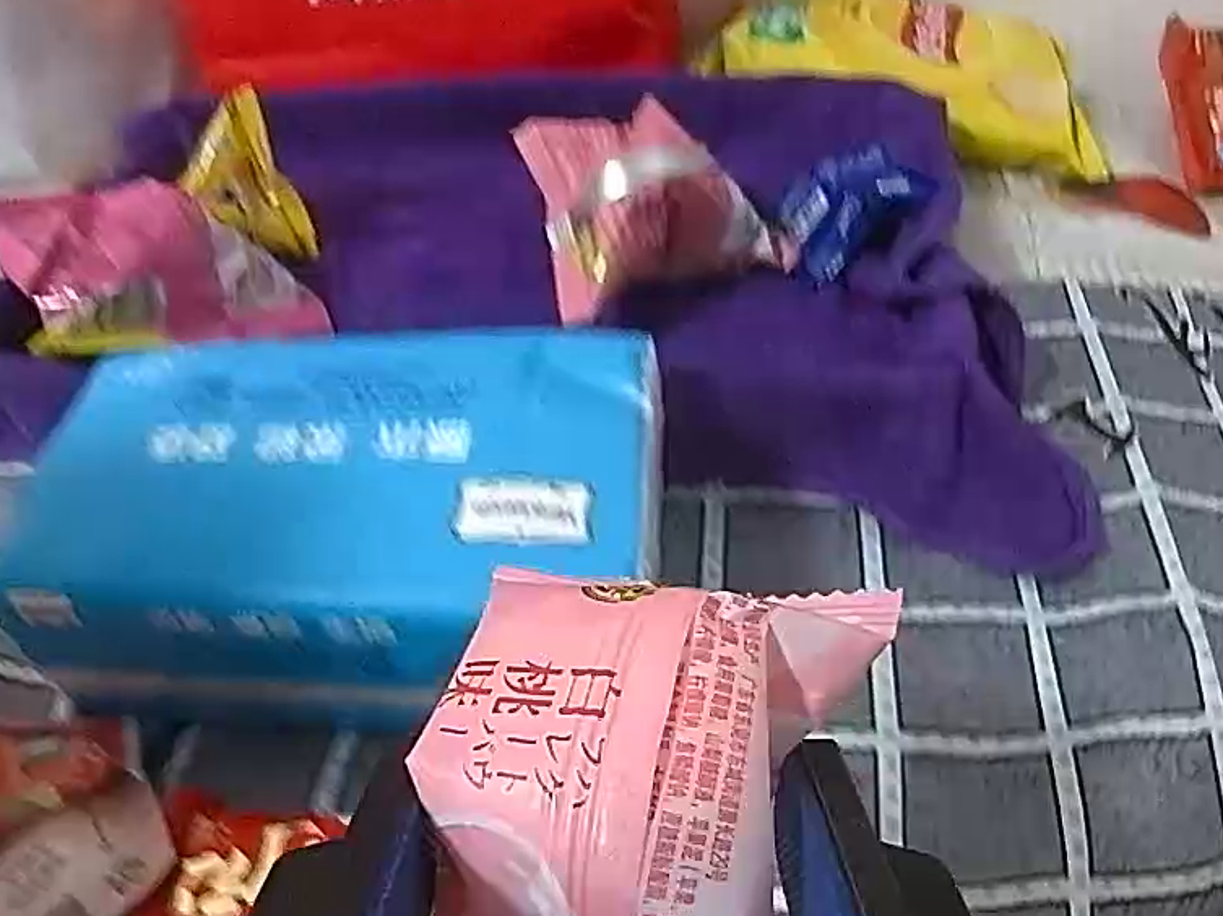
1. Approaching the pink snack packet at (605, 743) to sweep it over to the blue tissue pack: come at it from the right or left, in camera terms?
right
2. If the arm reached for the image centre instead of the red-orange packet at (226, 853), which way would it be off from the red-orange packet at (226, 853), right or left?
right
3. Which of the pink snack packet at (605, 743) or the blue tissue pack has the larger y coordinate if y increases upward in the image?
the blue tissue pack
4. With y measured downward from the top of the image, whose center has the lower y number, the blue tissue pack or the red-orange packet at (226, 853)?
the blue tissue pack
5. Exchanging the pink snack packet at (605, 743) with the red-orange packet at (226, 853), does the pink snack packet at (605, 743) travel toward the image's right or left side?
left
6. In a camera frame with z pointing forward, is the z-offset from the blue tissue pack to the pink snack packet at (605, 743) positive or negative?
negative
